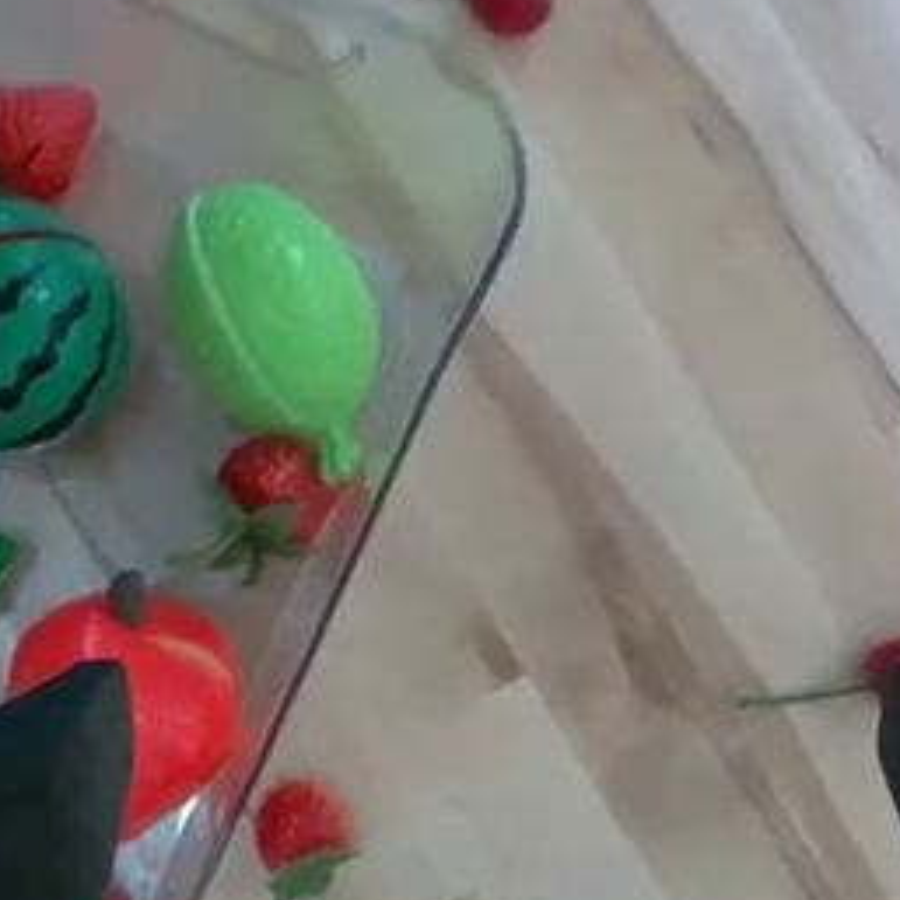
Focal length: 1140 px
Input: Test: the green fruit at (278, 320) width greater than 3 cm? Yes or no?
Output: yes
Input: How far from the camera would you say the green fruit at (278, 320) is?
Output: From the lens, the green fruit at (278, 320) is about 28.5 cm away.
